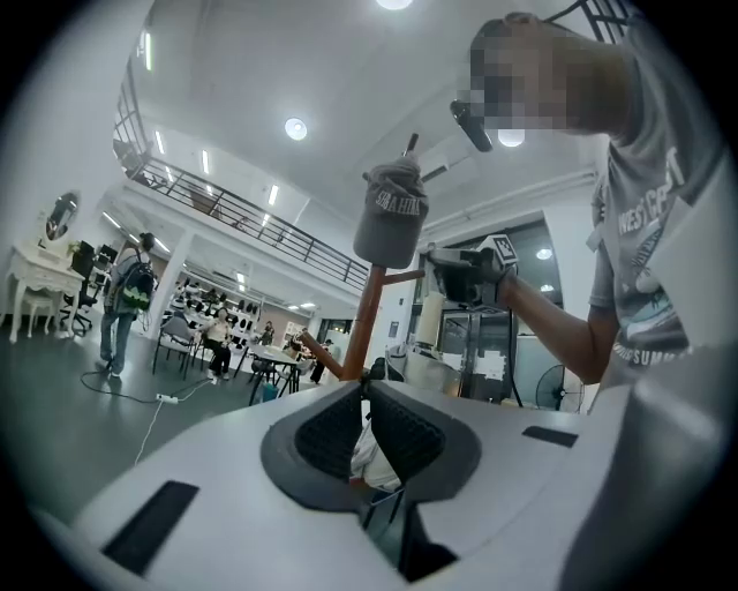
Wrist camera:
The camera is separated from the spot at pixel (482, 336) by 3.04 m.
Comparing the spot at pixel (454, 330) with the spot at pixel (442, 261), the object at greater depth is the spot at pixel (454, 330).
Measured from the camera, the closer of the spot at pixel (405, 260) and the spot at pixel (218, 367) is the spot at pixel (405, 260).
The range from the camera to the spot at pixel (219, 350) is 2.31 m.
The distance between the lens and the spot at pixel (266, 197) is 4.09 m.
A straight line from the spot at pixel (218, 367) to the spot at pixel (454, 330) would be 4.59 m long.
